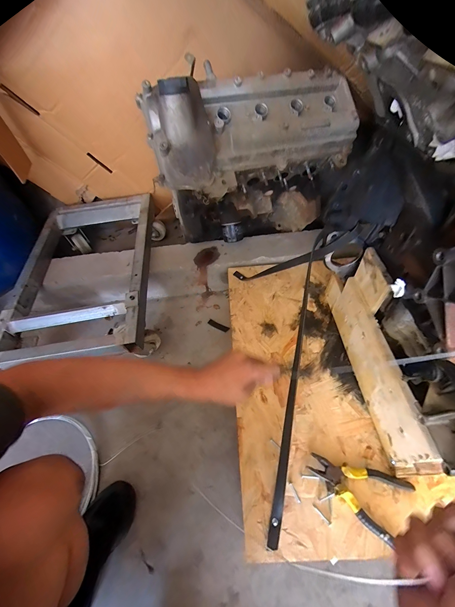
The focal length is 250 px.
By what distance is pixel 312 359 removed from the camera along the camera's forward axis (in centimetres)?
65.3

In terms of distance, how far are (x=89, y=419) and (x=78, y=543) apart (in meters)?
0.462

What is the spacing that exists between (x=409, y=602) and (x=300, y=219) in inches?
33.98

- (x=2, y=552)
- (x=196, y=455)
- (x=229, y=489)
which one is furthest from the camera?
(x=196, y=455)

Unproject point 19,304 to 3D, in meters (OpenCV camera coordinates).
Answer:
(-0.671, 0.003, 0.790)

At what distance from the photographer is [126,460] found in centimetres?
66.2

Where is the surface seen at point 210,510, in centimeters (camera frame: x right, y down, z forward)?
(-4.2, 50.2, 59.5)

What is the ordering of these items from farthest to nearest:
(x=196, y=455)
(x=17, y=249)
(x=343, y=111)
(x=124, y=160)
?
(x=124, y=160)
(x=17, y=249)
(x=196, y=455)
(x=343, y=111)

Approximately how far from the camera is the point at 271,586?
0.510 meters

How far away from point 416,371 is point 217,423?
0.506m

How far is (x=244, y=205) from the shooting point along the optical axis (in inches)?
30.75

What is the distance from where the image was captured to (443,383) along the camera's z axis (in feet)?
1.268

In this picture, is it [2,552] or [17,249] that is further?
[17,249]

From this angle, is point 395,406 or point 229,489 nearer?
point 395,406

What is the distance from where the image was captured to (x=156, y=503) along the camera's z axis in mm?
614

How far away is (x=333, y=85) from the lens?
544 mm

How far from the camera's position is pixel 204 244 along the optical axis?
0.911 metres

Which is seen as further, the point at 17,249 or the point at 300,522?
the point at 17,249

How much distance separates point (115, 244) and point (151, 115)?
85.0cm

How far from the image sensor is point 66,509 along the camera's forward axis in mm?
288

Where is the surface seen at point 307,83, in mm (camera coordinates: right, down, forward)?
(174, -475, 530)

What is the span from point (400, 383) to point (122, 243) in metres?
1.225

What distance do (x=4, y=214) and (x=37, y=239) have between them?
118 mm
